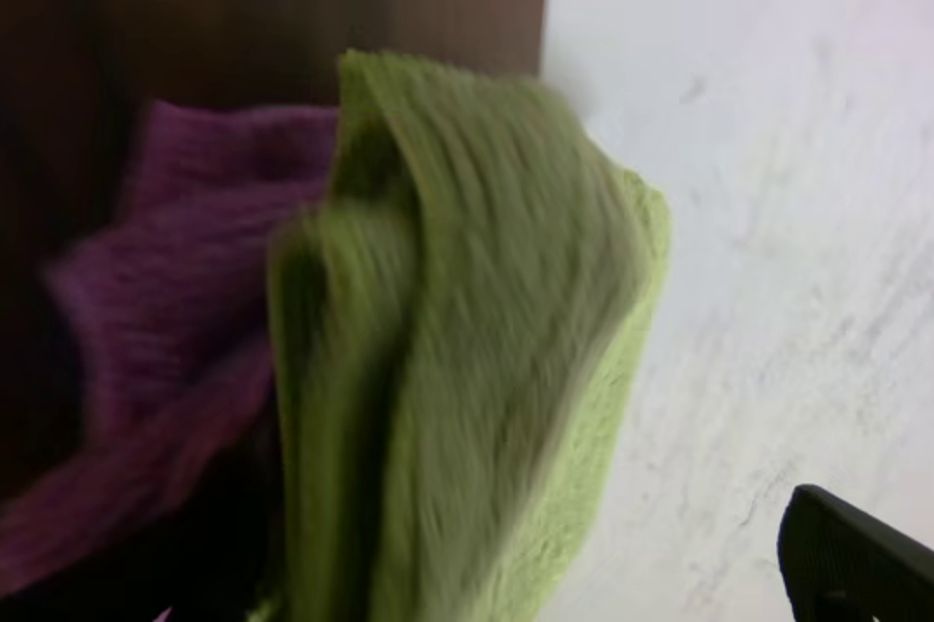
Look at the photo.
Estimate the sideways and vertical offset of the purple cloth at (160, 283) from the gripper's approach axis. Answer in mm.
Move the gripper 53 millimetres to the left and 39 millimetres up.
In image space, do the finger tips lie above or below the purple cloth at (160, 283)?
In the image, the finger tips are below the purple cloth at (160, 283).
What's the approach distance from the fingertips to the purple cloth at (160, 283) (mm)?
7 millimetres or so.
